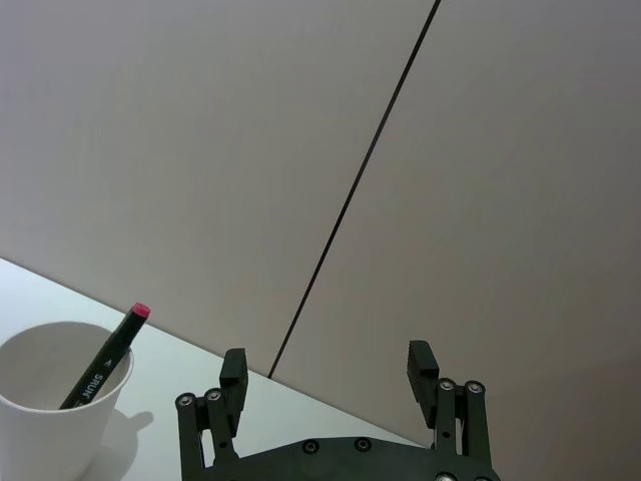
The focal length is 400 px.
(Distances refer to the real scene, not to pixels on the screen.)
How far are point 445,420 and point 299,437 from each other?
1.128ft

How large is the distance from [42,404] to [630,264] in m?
0.527

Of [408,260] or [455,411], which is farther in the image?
[408,260]

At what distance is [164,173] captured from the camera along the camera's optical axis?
1.371 feet

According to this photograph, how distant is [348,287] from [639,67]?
1.017 ft

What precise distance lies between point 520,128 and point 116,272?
1.506 ft

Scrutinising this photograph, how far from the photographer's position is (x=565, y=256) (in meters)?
0.368

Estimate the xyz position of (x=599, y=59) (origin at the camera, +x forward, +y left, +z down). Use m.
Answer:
(0.309, -0.223, -0.143)

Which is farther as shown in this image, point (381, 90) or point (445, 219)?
point (445, 219)

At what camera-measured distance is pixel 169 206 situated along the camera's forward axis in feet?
1.414

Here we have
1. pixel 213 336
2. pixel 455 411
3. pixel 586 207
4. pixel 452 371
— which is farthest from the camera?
pixel 213 336

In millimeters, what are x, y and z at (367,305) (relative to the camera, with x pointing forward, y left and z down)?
(429, -54, 70)

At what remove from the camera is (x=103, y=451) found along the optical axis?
0.344m

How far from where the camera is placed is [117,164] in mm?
424

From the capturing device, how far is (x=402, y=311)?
0.423 meters

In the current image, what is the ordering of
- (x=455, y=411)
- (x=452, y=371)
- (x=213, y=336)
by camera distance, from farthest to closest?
(x=213, y=336) → (x=452, y=371) → (x=455, y=411)

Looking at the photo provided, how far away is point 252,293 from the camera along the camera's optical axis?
0.451 meters

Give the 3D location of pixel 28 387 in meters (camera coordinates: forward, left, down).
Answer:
(0.306, 0.226, 0.115)

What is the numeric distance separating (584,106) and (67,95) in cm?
48.8

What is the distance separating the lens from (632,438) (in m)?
0.423

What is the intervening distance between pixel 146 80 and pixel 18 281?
293mm

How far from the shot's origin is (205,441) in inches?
15.17

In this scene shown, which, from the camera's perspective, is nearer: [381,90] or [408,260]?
[381,90]
